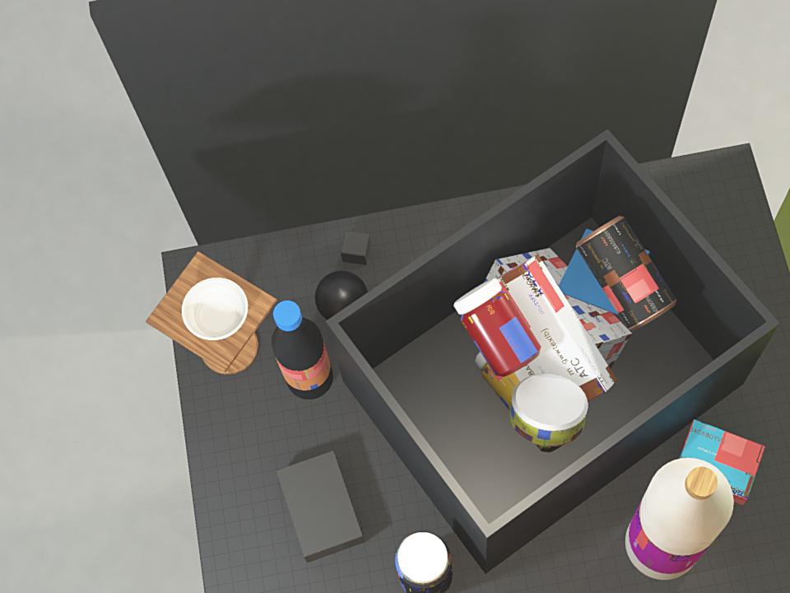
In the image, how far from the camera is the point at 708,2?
1906mm

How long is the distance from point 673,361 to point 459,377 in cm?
26.9

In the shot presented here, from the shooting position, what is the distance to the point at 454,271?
164.6 centimetres

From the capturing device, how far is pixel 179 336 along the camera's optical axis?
5.370 feet

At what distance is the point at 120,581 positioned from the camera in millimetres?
2528

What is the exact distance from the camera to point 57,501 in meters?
2.588

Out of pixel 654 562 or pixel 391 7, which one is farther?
pixel 391 7

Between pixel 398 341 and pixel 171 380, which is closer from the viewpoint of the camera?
pixel 398 341

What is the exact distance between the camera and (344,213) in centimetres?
232.2

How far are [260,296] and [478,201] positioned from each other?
0.348 meters

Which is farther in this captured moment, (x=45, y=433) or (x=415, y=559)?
(x=45, y=433)

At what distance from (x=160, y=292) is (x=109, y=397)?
23.0 cm

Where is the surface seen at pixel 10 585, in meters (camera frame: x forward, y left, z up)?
(2.537, 0.706, -0.529)

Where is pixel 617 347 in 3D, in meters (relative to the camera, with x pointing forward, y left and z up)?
(1.661, -0.267, -0.061)

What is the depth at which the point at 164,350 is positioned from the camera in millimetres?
2686

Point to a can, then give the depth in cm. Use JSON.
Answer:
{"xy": [626, 273], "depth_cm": 158.6}

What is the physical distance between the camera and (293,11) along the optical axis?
174.8 cm

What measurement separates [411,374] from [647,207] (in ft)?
1.190
